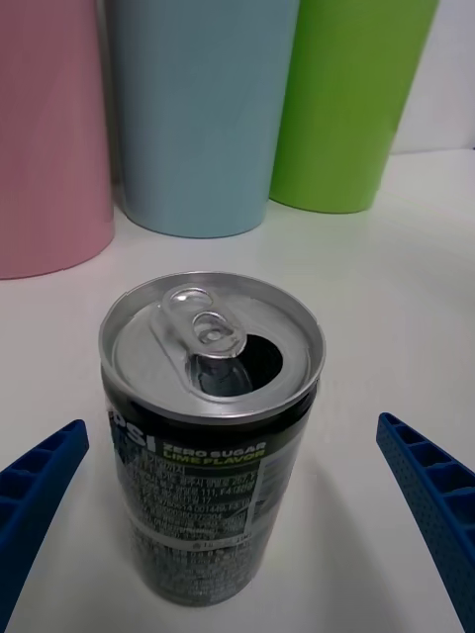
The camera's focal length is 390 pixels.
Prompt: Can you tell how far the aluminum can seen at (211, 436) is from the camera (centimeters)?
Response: 7.5 cm

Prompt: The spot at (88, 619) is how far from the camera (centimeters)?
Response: 12.8 cm

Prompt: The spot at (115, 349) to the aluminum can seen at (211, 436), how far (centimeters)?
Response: 3.1 cm

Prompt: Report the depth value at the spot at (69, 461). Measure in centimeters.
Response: 13.1 cm

